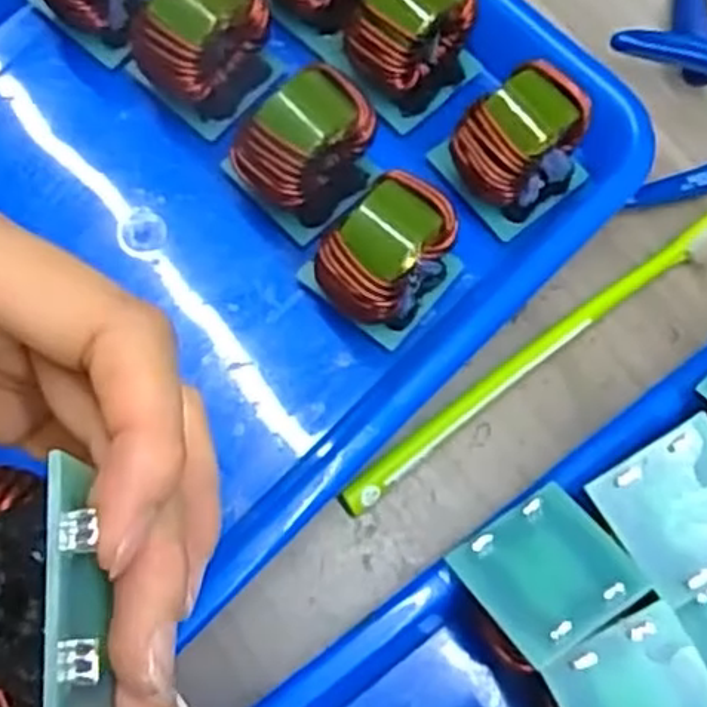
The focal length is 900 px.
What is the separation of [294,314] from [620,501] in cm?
13.6

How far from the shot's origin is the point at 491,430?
0.340m

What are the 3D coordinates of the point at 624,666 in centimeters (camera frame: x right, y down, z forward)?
(8.2, 9.5, 27.1)

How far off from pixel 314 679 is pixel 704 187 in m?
0.242

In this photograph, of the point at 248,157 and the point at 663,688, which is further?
the point at 248,157

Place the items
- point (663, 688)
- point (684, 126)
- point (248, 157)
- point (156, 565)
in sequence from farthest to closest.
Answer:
point (684, 126)
point (248, 157)
point (663, 688)
point (156, 565)

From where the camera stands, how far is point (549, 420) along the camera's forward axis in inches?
13.51

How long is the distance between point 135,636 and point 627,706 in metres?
0.182

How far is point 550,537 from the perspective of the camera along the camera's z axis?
0.930 feet

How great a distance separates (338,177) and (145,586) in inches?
8.94

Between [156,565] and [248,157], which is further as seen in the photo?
[248,157]

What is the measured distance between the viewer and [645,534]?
0.286 metres

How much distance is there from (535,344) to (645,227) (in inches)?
2.83

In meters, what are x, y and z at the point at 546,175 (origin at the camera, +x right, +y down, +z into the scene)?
(0.072, -0.066, 0.350)

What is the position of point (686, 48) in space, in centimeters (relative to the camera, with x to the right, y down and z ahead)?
(13.0, -11.8, 36.7)

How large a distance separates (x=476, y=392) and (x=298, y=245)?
0.088 meters

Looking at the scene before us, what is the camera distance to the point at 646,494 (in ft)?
0.944

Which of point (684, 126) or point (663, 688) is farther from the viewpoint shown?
point (684, 126)

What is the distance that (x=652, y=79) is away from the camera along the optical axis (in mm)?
388

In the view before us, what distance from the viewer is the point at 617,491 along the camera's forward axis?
28.9 cm

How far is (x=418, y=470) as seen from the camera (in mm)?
333

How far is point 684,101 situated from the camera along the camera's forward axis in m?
0.395

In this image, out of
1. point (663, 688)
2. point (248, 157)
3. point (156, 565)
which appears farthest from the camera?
point (248, 157)
